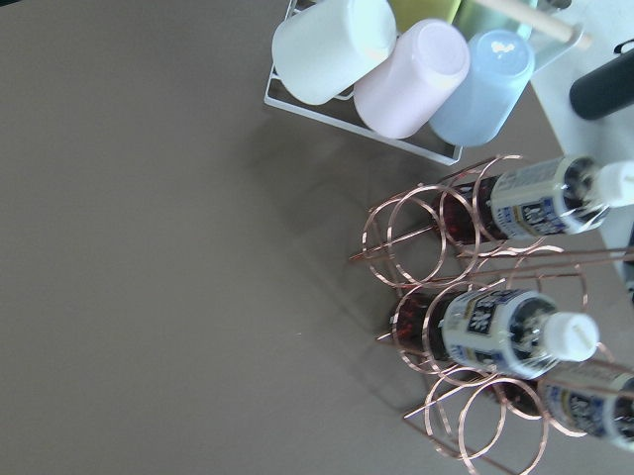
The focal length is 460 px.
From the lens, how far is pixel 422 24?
0.344 m

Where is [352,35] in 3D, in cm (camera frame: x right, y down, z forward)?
(2.6, -15.1, 34.0)

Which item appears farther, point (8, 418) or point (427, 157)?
point (427, 157)

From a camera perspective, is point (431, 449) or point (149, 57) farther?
point (431, 449)

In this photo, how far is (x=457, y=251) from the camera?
20.15 inches

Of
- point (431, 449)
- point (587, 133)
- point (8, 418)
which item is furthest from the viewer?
point (587, 133)

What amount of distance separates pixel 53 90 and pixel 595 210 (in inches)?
18.79

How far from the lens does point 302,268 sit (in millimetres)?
466

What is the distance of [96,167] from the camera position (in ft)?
1.401

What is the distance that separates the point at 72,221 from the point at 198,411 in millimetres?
209

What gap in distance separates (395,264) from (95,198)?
11.91 inches

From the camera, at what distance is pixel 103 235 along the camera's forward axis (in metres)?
0.423

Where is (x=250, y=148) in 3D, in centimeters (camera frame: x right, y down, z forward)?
(-6.8, -9.2, 46.5)

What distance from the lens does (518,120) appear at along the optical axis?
54.9cm

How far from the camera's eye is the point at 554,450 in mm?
518

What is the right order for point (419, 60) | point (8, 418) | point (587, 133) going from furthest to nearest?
1. point (587, 133)
2. point (8, 418)
3. point (419, 60)

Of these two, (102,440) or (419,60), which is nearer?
(419,60)

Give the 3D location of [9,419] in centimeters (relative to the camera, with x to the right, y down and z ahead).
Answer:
(-26.2, 15.2, 38.9)

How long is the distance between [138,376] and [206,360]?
0.201ft

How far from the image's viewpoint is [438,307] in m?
0.420

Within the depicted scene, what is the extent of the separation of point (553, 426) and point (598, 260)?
0.202 metres

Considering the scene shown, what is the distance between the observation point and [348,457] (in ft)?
1.505

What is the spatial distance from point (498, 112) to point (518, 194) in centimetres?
7.4
